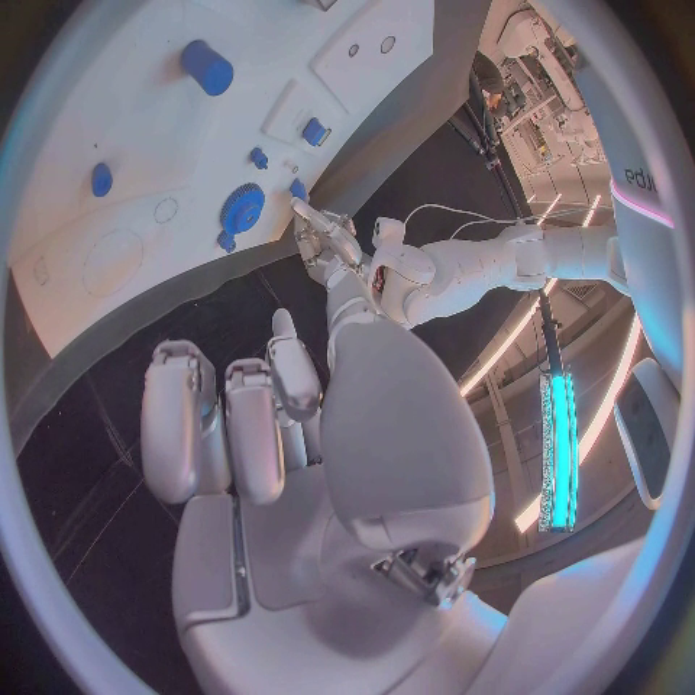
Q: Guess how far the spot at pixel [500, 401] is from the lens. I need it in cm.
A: 206.9 cm.
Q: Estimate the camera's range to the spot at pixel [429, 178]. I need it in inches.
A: 22.8 in.
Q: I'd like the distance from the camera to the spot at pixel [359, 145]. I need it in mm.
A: 293 mm.
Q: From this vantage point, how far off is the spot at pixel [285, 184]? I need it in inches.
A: 9.7 in.
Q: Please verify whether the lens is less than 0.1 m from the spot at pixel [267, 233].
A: No.
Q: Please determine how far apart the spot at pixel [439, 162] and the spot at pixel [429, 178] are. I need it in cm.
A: 6.6 cm.
